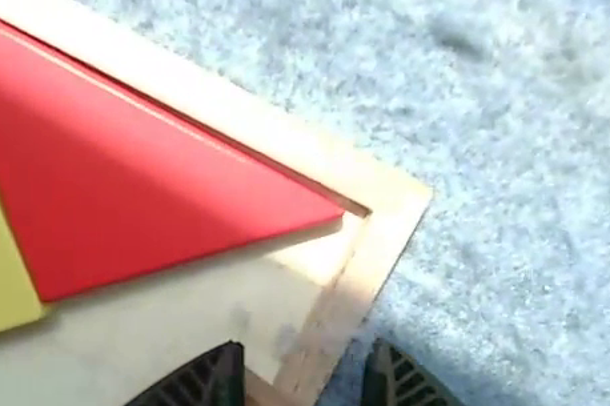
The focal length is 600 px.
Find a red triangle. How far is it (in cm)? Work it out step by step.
Position in the image: (117, 191)
Edge pixels: (32, 278), (134, 91)
Span in pixels = √((134 − 32)² + (278 − 91)²) = 213 px
True span ≈ 4.6 cm
Distance = focal length × true span / span in pixels = 600 × 4.6 / 213 = 13.0 cm
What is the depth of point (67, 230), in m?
0.127
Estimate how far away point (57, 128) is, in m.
0.123
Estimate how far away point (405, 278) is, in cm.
13.9
